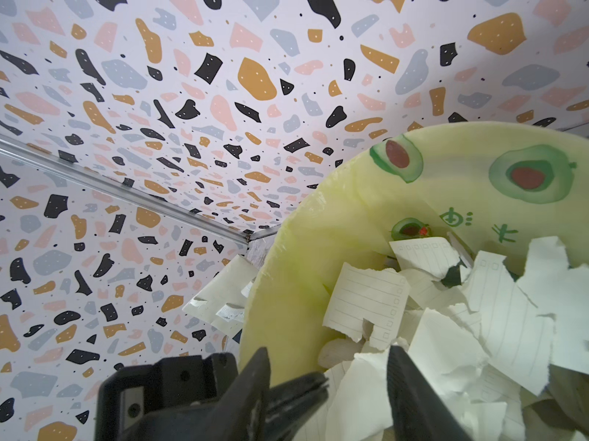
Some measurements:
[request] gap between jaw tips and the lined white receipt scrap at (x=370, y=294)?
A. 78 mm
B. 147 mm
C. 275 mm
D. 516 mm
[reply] B. 147 mm
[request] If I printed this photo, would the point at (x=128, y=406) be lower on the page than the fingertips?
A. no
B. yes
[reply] B. yes
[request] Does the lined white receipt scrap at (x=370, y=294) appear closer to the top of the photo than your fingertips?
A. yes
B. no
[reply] A. yes
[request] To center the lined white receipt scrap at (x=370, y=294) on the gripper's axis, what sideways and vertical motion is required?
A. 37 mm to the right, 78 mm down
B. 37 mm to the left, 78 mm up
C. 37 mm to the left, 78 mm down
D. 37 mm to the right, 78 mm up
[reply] A. 37 mm to the right, 78 mm down
